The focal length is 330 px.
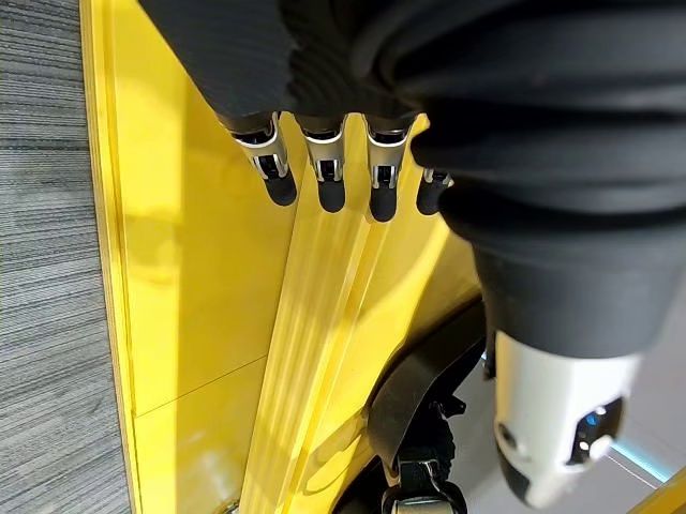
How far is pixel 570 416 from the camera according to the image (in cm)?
7.0

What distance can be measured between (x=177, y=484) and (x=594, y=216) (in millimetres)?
880

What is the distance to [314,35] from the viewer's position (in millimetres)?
60

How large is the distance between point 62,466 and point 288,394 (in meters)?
0.751

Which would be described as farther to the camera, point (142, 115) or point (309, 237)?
point (142, 115)

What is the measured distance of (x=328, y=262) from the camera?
0.177m

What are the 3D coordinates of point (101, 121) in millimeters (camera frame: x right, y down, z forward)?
(-257, -160, 346)

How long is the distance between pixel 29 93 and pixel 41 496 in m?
0.736

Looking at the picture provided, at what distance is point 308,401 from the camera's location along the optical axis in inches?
8.41

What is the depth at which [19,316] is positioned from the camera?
511 millimetres

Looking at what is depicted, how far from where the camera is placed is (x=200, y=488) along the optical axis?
2.525ft

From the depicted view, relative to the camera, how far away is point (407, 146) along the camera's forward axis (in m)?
0.171

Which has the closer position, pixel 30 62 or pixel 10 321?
pixel 30 62

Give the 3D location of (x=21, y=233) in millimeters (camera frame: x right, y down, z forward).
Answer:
(-463, -60, 471)

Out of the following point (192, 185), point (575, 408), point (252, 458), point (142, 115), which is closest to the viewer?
point (575, 408)

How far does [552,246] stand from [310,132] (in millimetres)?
95

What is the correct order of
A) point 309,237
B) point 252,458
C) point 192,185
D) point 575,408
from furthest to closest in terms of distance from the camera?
point 192,185, point 252,458, point 309,237, point 575,408

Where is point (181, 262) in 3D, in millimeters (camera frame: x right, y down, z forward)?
(-243, -19, 484)

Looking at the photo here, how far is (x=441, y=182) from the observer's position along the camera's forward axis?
0.452ft

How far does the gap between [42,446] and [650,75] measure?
0.903m

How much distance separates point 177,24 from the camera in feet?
0.203

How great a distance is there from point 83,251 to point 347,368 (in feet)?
1.780
